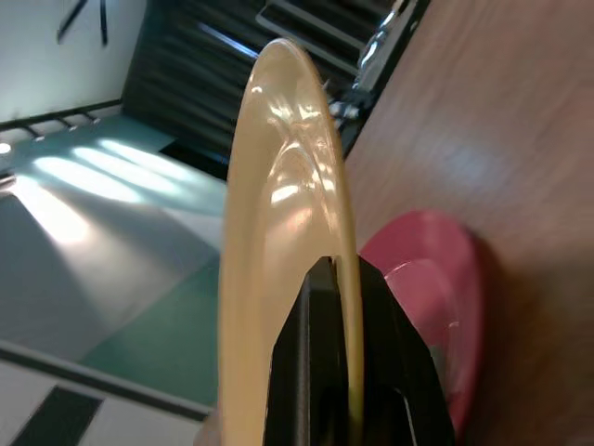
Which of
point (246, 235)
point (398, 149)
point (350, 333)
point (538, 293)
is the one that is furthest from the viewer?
point (398, 149)

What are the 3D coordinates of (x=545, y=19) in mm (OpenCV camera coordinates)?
(171, -137, 259)

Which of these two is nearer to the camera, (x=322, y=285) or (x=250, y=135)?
(x=322, y=285)

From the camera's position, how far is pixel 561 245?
168 mm

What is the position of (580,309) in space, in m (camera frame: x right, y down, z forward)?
(0.113, 0.036, 0.149)

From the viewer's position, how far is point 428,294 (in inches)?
9.12

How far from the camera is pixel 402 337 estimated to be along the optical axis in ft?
0.24

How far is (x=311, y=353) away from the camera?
67 millimetres

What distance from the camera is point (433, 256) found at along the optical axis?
0.24 metres

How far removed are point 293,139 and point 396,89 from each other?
0.41 metres

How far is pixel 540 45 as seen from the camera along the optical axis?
0.25 meters

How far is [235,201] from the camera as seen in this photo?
0.22 meters

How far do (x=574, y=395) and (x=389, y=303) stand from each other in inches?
4.32

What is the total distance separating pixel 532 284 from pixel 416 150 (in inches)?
8.96

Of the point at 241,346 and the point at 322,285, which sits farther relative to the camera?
the point at 241,346

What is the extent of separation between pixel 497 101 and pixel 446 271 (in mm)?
141

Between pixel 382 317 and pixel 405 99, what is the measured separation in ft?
1.47

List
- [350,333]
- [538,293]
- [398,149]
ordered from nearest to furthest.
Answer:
[350,333] → [538,293] → [398,149]

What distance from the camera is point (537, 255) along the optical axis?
0.18m

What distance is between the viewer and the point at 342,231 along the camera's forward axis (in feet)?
0.25

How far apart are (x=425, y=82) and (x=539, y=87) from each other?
214mm

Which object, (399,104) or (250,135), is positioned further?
(399,104)

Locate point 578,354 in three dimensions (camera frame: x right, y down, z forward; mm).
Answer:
(106, 51, 141)
